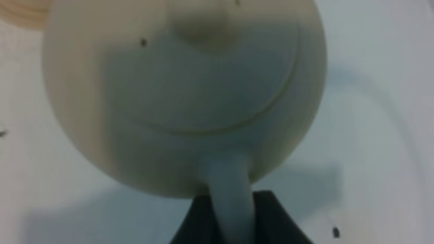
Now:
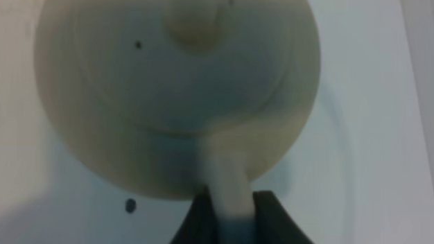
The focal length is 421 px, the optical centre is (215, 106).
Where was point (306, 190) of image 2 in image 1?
[339, 151]
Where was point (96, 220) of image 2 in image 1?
[136, 202]
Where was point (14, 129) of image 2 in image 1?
[53, 138]
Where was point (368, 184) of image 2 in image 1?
[409, 136]
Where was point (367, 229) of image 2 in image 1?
[417, 180]
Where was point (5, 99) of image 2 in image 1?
[41, 116]
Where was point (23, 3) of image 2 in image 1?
[41, 37]
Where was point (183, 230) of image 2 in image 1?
on the gripper
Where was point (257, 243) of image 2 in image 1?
on the gripper
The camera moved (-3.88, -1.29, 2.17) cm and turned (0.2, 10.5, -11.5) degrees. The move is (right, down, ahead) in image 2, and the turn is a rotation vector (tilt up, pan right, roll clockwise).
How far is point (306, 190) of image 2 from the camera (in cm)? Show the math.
Match in image 1: (339, 151)
Lens distortion: small
With the camera's turn undone = (339, 151) rotated by (-0.2, -10.5, 11.5) degrees = (248, 166)
Parallax in x = 248 - 306 = -58 px
Pixels from centre = 248 - 215 = 33 px
Depth = (focal length · move right - pixels from centre · move ahead) / parallax = (421 · (-3.88) - 33 · 2.17) / (-58) = (-1633.48 - 71.61) / (-58) = -1705.09 / (-58) = 29.4 cm
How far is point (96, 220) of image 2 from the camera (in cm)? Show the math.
Match in image 1: (136, 202)
Lens distortion: small
With the camera's turn undone = (136, 202) rotated by (-0.2, -10.5, 11.5) degrees = (33, 182)
Parallax in x = 33 - 96 = -63 px
Pixels from centre = 33 - 215 = -182 px
Depth = (focal length · move right - pixels from centre · move ahead) / parallax = (421 · (-3.88) - (-182) · 2.17) / (-63) = (-1633.48 - (-394.94)) / (-63) = -1238.54 / (-63) = 19.7 cm
